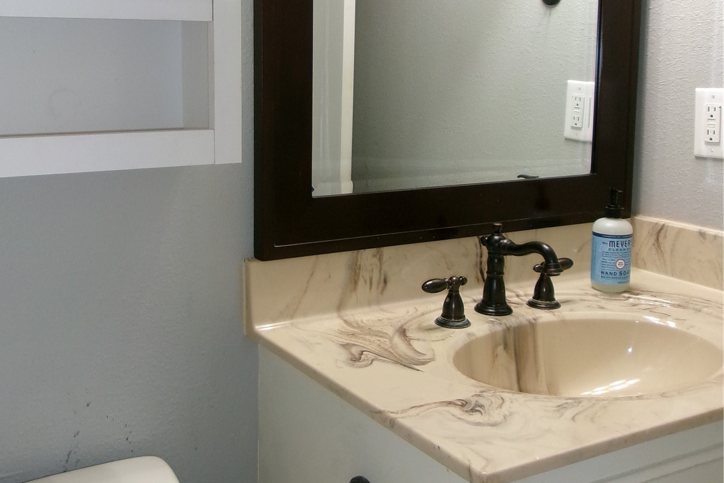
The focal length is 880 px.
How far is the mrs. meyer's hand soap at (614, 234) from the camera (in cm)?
157.0
